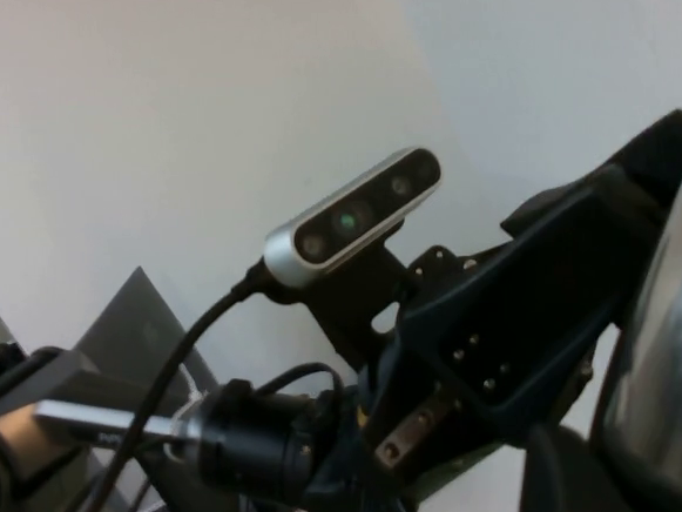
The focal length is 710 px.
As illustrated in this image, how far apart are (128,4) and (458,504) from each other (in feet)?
2.19

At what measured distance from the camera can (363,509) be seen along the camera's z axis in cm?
27.7

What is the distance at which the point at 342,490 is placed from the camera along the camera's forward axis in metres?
0.28

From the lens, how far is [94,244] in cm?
84.6

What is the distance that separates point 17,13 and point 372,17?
386mm

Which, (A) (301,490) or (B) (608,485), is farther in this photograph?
(A) (301,490)

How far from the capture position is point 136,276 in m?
0.85

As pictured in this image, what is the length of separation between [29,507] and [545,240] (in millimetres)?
382

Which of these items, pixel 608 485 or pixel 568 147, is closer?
pixel 608 485

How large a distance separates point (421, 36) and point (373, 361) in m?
0.59

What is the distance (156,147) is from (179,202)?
6.7cm

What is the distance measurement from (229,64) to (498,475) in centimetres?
56.1

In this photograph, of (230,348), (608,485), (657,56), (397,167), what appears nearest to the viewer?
(608,485)

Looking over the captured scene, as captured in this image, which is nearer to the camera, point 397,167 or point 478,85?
point 397,167

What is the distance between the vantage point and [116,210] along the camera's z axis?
834 mm

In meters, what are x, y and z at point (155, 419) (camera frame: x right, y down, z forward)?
(-0.096, 0.085, 0.365)

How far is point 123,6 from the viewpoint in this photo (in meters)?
0.78

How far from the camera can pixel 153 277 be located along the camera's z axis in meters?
0.85

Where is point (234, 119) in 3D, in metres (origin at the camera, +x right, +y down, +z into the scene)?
(-0.120, -0.153, 0.803)

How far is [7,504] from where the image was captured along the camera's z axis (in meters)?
0.41

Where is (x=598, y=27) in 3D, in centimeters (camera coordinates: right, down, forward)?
(24.6, -21.9, 70.2)

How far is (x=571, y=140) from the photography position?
759 mm

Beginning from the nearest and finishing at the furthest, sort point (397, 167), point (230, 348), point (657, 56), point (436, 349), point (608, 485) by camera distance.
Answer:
point (608, 485) → point (436, 349) → point (397, 167) → point (657, 56) → point (230, 348)
